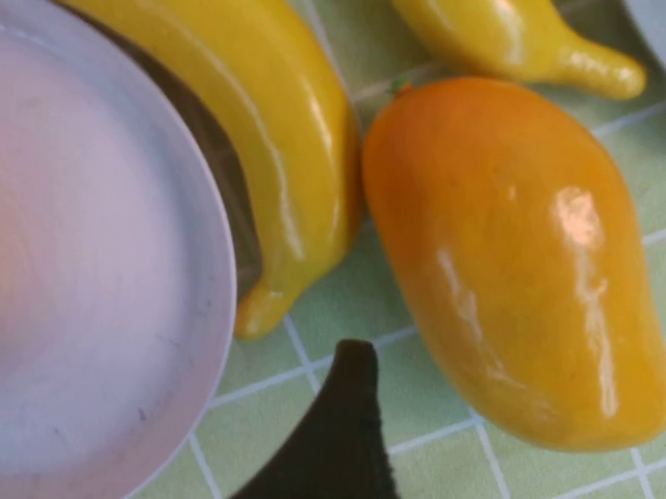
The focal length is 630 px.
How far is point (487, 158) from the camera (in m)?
0.151
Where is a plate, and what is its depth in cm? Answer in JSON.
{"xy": [119, 269], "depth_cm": 20.7}
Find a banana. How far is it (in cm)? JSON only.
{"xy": [248, 57], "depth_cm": 16.1}
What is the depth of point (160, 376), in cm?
21.2
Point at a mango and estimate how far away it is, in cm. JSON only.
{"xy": [503, 210], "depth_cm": 15.0}
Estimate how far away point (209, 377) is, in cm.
20.2
